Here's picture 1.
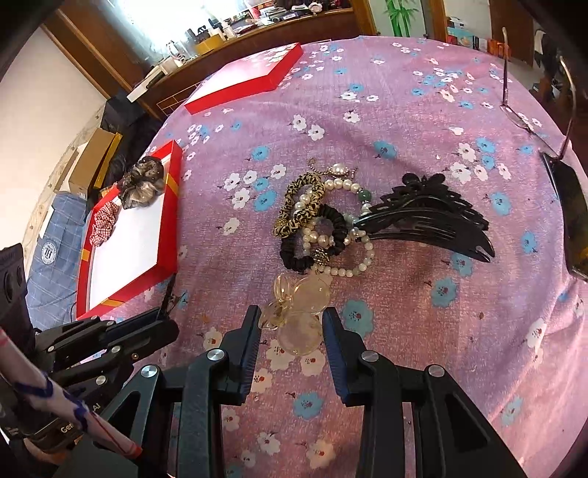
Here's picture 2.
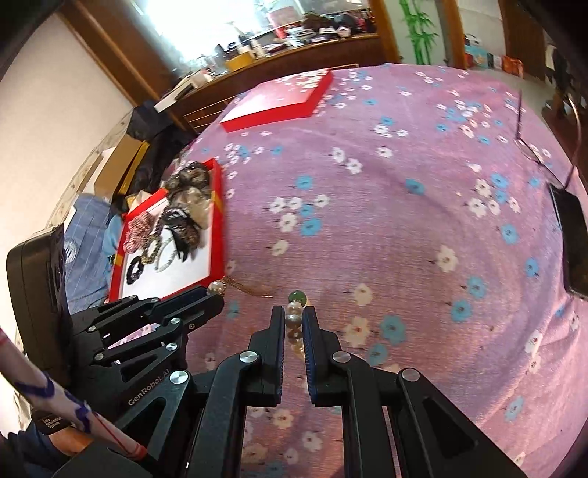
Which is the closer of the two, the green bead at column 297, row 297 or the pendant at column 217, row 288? The green bead.
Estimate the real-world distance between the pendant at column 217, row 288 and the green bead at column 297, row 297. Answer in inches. 3.2 inches.
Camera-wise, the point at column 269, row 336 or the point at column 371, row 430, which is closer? The point at column 371, row 430.
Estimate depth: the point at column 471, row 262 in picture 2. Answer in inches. 6.6 inches.
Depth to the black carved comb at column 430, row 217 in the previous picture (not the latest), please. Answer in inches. 5.1 inches.
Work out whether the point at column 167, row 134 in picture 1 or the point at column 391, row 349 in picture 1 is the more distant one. The point at column 167, row 134 in picture 1.
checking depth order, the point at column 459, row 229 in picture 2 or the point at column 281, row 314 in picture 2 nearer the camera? The point at column 281, row 314 in picture 2.
